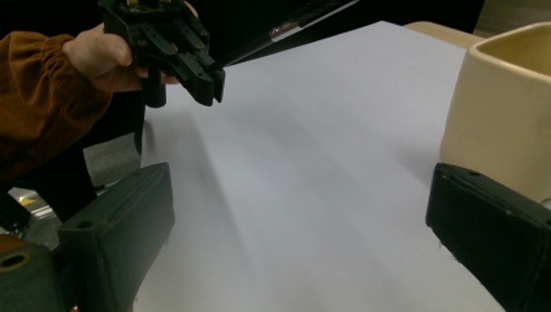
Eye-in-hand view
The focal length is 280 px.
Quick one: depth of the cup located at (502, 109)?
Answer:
Approx. 18.6 cm
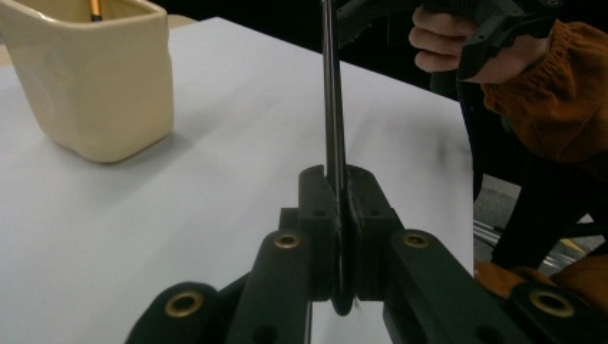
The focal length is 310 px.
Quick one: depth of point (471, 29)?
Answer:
Approx. 24.8 cm
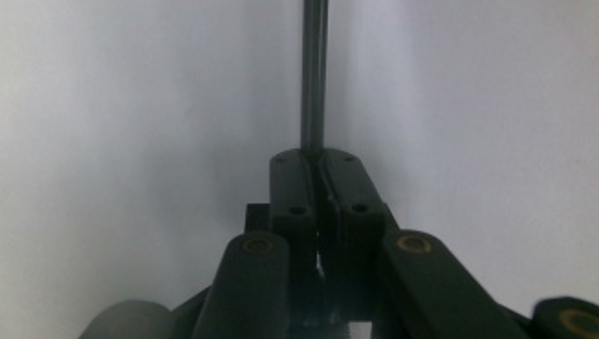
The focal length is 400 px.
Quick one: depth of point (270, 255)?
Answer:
Approx. 6.3 cm
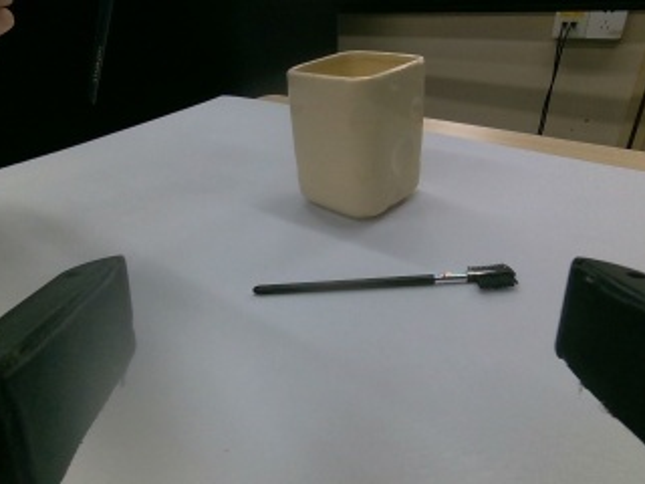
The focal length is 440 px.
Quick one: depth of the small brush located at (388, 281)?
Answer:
Approx. 27.6 cm
